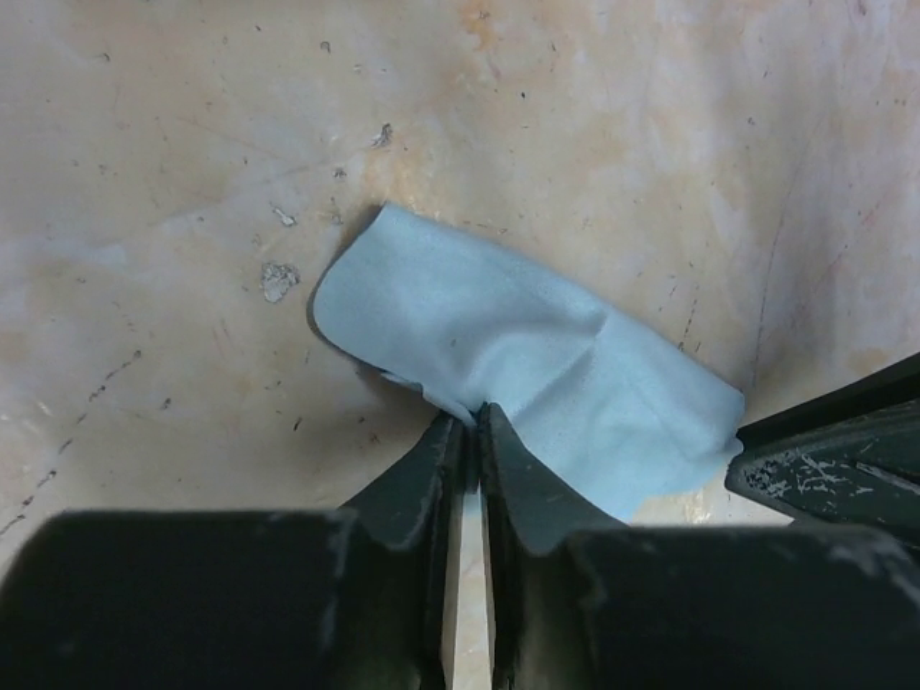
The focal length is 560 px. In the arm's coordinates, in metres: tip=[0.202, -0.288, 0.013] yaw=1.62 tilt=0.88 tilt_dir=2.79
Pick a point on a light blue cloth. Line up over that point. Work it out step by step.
Light blue cloth: at (462, 319)
Spot straight below the gripper: (462, 414)
Offset right in the picture: about -0.002 m
Offset up in the picture: about 0.026 m
Picture right, in the arm's axes = (cos(yaw), sin(yaw)) = (cos(1.62), sin(1.62)) = (-0.049, 0.999)
Picture up, in the arm's axes = (-sin(yaw), cos(yaw)) = (-0.999, -0.049)
Move = offset right * picture right + offset up * picture up = -0.002 * (-0.049, 0.999) + 0.026 * (-0.999, -0.049) = (-0.026, -0.003) m
Goal = tip + move = (0.202, -0.288) + (-0.026, -0.003) = (0.176, -0.291) m
Length of the move = sqrt((-0.026)^2 + (-0.003)^2) = 0.026 m
Lined up before moving (within 0.02 m)? 0.026 >= 0.02, so no
